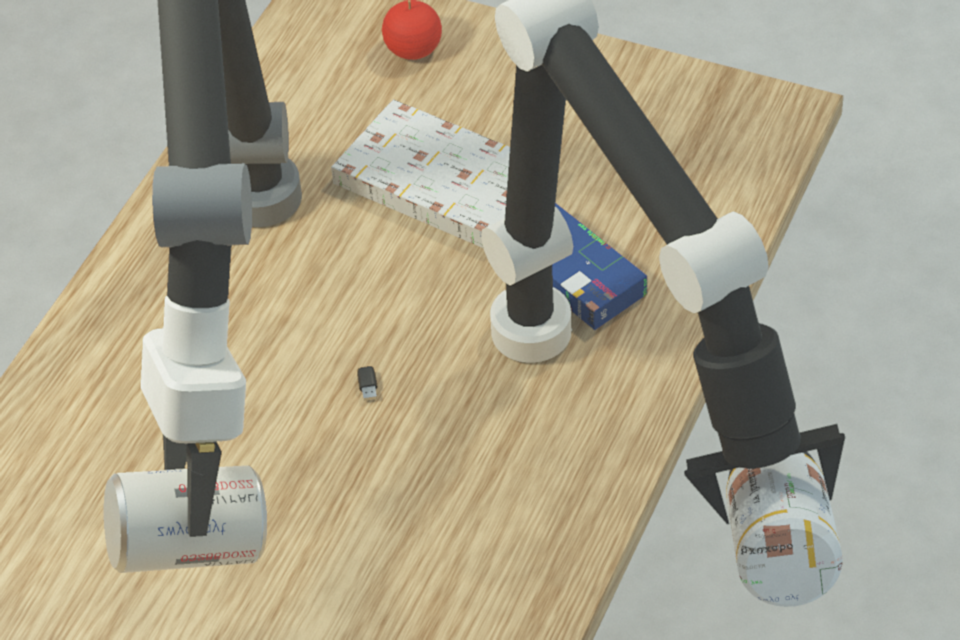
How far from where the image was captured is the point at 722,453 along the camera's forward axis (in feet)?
6.209

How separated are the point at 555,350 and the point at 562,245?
0.121 m

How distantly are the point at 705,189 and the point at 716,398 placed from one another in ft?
1.736

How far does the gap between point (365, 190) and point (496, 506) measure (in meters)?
0.396

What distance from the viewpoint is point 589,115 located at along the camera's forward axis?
1841 millimetres

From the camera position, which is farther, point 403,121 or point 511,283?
point 403,121

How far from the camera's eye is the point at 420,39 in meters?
2.433

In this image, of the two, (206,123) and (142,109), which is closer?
(206,123)

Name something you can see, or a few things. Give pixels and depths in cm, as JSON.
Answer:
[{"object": "jar", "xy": [784, 531], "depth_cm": 183.9}, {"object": "box", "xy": [428, 171], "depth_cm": 233.0}]

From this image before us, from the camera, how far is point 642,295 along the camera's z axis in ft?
7.346

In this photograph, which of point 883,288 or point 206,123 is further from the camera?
point 883,288

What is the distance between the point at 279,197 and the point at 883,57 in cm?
171.6

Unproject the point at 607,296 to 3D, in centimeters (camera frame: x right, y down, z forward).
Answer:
(11.6, -2.1, 220.9)

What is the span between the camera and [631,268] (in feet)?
7.318

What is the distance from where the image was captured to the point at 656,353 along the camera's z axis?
2.197 m

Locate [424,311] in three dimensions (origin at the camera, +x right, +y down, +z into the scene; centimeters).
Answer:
(-5.1, -0.8, 224.4)

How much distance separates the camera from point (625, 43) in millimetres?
2472

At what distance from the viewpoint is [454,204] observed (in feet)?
7.543
